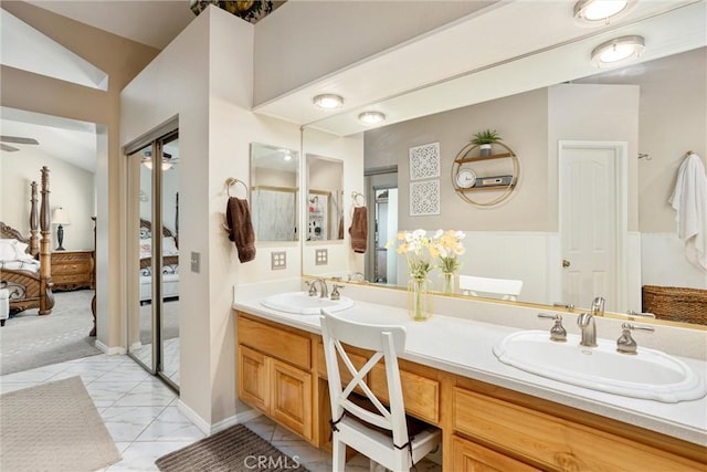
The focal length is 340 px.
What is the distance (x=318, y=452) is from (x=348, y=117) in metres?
2.14

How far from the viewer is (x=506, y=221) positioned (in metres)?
1.72

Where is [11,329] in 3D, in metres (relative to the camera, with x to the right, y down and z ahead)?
(-4.53, 1.24, 4.51)

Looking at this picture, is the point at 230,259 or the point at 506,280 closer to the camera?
the point at 506,280

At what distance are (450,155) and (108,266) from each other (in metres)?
3.54

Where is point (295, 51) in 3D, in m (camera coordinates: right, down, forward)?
(-0.35, -1.12, 2.07)

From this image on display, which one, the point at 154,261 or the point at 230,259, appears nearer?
the point at 230,259

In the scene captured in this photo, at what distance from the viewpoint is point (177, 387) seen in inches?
108

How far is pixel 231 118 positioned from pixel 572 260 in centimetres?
210

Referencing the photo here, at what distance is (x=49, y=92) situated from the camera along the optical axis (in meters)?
3.22

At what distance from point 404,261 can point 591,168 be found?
103 cm

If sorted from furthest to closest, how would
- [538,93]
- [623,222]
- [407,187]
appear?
1. [407,187]
2. [538,93]
3. [623,222]

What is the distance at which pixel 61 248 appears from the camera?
24.6ft

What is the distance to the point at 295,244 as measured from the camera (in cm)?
261

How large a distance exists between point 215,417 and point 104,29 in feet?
12.7

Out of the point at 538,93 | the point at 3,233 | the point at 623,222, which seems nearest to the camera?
the point at 623,222

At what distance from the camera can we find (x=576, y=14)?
1.26m

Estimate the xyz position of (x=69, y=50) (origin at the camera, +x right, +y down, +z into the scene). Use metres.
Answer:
(-2.74, -1.79, 3.29)

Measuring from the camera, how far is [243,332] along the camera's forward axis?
2.19 m

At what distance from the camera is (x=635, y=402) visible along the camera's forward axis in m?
0.90

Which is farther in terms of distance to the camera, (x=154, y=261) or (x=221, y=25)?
(x=154, y=261)

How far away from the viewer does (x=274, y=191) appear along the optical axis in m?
2.51

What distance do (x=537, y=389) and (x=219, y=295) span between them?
1.81 m
